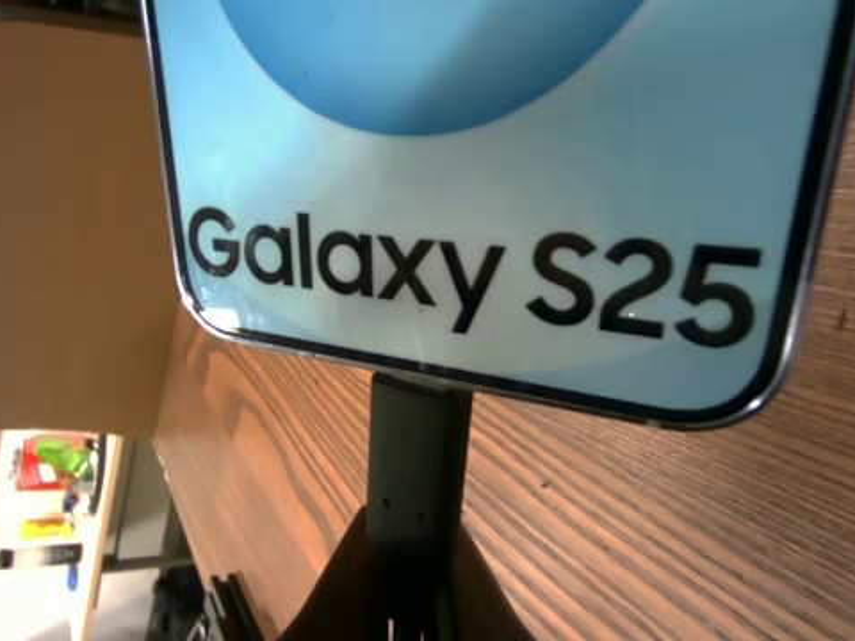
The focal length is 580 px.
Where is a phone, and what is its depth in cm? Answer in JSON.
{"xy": [499, 186], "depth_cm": 5.5}
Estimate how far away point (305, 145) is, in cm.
6.3
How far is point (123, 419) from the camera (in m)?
0.719
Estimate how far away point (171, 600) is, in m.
1.989
